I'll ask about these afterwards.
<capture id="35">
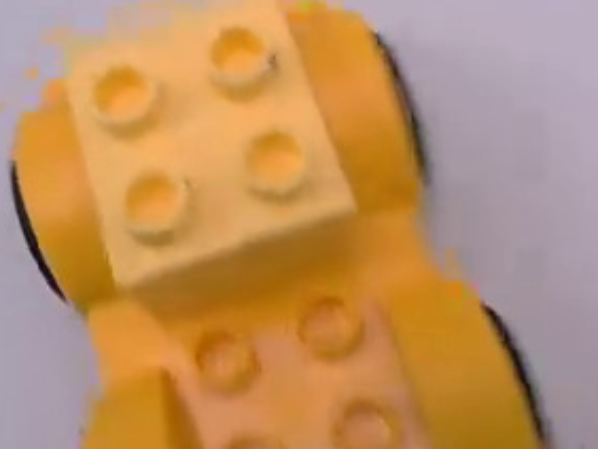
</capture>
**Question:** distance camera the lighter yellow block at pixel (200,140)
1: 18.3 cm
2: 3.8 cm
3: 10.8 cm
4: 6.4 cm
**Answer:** 3

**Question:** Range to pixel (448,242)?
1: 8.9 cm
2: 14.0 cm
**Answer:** 2

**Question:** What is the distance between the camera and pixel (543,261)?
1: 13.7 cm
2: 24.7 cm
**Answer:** 1

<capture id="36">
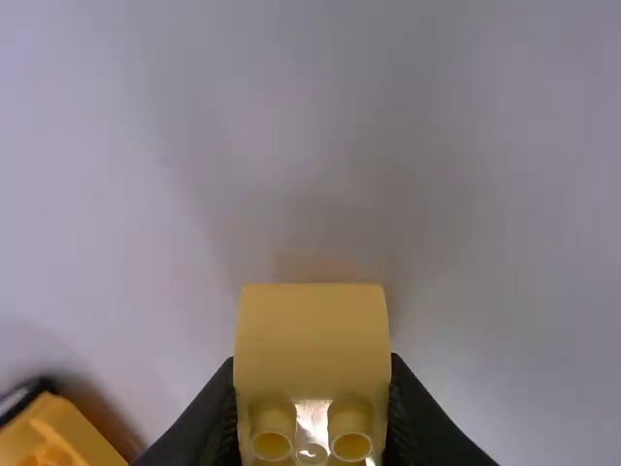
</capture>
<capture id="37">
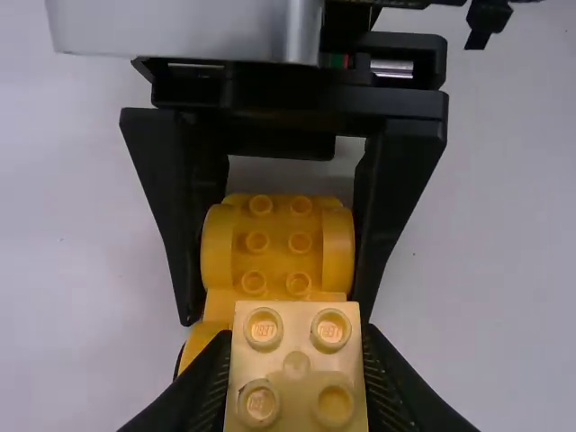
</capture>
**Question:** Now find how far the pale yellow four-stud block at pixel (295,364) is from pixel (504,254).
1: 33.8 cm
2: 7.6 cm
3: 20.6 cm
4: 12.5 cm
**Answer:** 4

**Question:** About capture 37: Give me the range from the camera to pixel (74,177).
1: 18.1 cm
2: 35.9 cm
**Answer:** 1

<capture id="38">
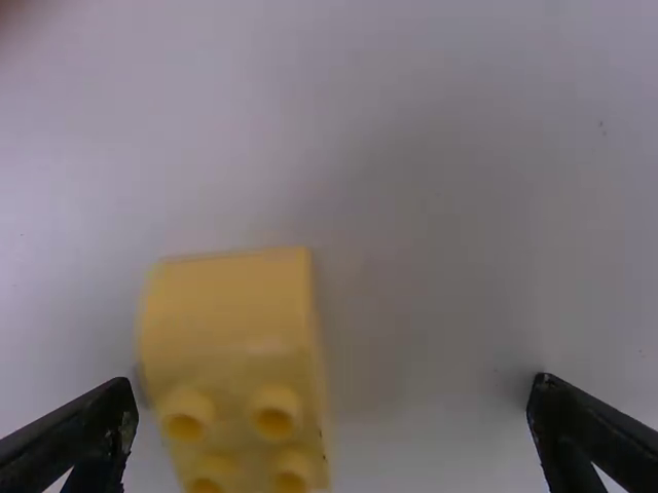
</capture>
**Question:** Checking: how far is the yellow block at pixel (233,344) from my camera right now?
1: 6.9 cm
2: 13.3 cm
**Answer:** 1

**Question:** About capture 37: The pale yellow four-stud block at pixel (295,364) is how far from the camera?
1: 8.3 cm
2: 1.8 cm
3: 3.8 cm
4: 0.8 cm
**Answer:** 1

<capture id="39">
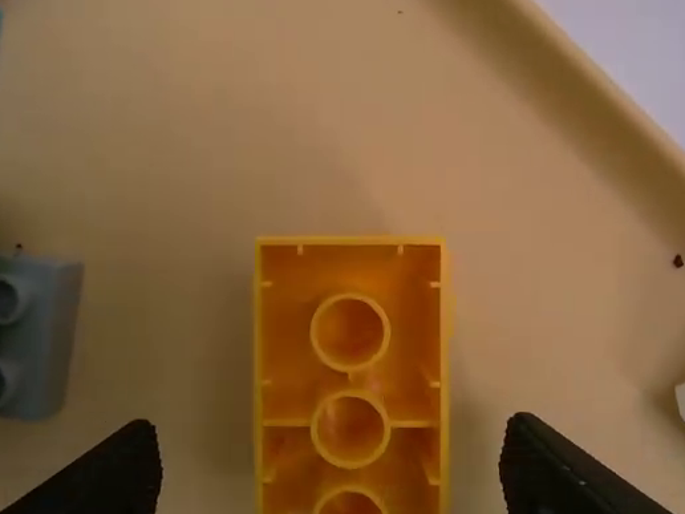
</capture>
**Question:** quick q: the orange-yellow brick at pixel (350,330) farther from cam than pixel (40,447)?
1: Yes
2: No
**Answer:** 2

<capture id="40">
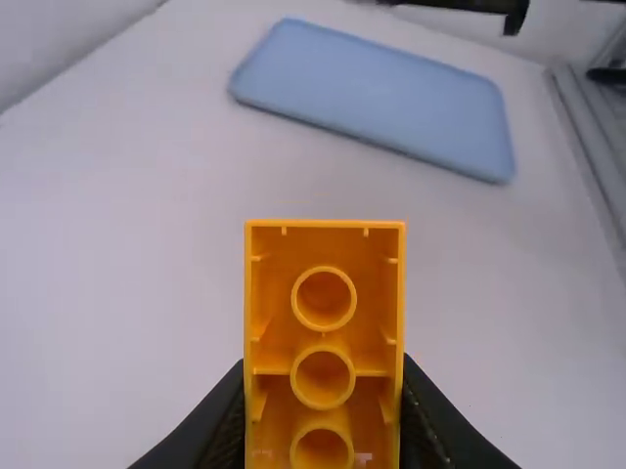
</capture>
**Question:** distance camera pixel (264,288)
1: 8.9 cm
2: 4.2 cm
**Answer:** 1

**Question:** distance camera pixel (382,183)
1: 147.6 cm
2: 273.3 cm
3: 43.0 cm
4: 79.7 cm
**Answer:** 3

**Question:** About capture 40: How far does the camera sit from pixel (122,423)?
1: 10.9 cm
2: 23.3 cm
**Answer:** 2

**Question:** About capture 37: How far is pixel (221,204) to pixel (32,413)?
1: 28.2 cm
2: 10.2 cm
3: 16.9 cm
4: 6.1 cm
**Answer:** 2

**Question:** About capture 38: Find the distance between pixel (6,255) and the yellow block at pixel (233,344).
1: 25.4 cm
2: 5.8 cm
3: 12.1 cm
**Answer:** 2

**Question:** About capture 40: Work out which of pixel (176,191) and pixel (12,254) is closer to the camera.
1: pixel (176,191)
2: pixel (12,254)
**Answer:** 2

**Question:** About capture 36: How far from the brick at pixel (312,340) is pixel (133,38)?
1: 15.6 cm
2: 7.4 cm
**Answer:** 2

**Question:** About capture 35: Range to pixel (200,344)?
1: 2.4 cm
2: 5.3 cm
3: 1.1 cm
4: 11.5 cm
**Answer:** 4

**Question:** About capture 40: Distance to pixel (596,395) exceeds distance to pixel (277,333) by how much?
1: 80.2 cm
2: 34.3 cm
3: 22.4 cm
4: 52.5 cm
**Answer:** 3

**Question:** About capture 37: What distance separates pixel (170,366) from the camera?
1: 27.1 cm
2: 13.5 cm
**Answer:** 2

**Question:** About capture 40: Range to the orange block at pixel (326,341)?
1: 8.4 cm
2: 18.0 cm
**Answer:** 1

